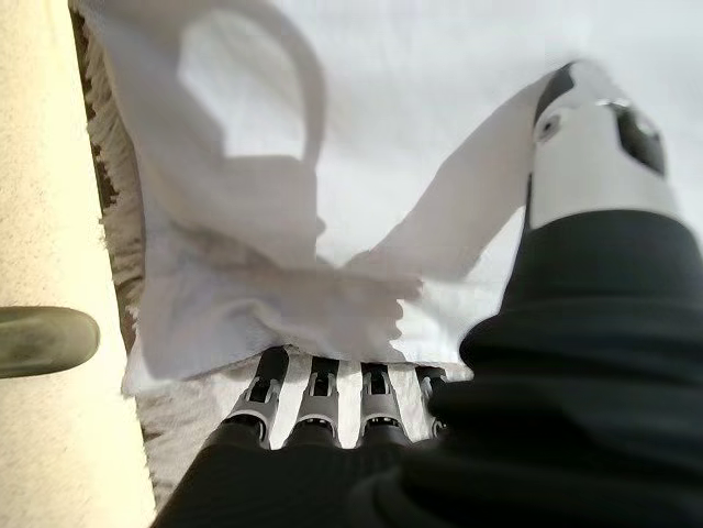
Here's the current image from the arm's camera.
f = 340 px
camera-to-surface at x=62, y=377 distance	12.2 inches.
